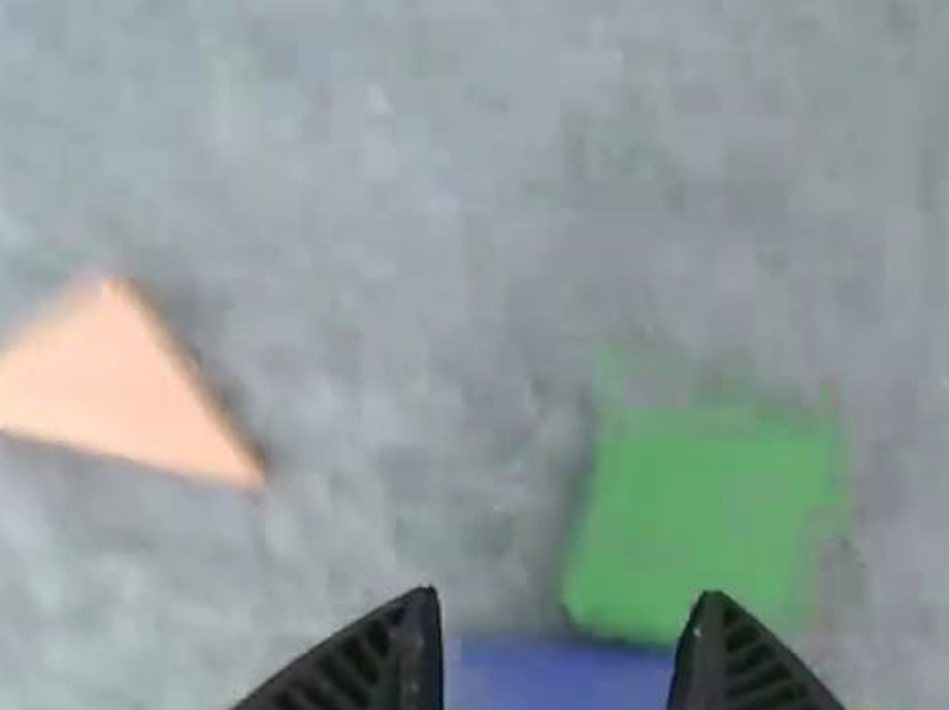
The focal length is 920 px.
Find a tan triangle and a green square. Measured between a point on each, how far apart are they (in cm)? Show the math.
Tan triangle: pixel (96, 380), depth ≈ 13.2 cm
Green square: pixel (709, 521), depth ≈ 14.1 cm
Gap across the image ≈ 9.2 cm
Depth gap = 14.1 - 13.2 = 0.9 cm
Straight-line distance = √(gap across the image² + depth gap²) = √(9.2² + 0.9²) = 9.2 cm
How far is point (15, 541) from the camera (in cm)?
14.0
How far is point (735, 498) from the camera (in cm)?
14.1
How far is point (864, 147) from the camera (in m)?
0.15
